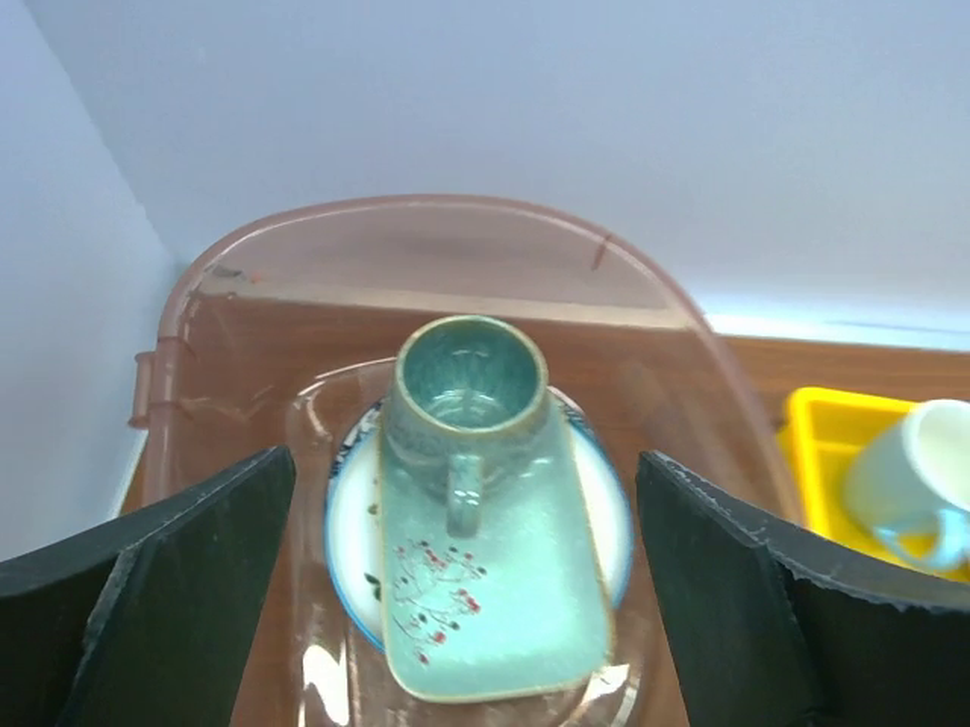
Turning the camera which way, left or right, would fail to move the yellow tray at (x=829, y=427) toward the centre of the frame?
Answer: Left.
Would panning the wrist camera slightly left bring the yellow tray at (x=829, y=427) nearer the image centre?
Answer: No.
